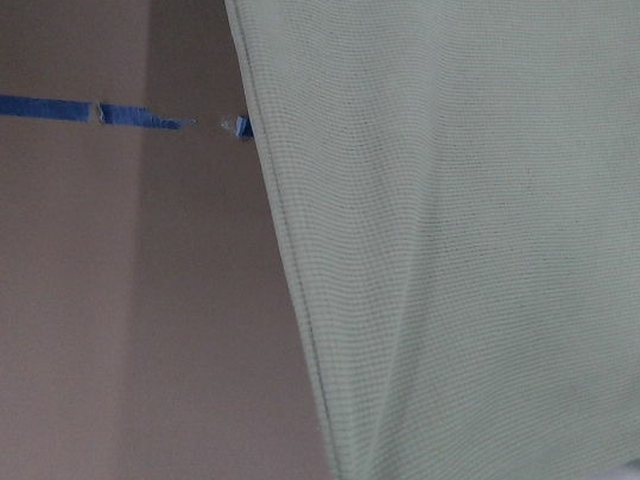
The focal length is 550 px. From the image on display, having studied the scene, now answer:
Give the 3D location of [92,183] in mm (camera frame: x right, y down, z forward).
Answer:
(-121, -30, 291)

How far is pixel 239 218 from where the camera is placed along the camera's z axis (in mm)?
307

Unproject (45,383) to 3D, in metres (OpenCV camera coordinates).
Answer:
(-0.152, 0.079, 0.303)

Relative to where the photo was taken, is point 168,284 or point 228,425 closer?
point 168,284

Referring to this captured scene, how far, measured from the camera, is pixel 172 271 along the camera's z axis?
30.6 cm

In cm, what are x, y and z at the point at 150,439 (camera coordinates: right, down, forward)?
(-9.8, 11.5, 31.9)

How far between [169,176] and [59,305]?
9.3 cm

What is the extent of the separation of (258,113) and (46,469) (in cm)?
25.4

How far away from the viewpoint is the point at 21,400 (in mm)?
301

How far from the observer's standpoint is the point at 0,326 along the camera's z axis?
0.963 ft

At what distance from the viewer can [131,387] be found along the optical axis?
31.2 cm

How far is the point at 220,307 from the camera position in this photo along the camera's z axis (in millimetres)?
314

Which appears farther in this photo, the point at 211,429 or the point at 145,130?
the point at 211,429

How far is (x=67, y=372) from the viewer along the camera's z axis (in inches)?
11.97

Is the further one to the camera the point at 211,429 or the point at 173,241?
the point at 211,429

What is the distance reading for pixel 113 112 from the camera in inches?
11.26

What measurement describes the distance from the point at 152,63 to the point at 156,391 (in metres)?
0.182

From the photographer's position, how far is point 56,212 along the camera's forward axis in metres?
0.290

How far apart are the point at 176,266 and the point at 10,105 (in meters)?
0.118

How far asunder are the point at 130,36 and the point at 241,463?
0.250 metres

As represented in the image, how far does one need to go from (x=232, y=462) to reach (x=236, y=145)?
7.38 inches
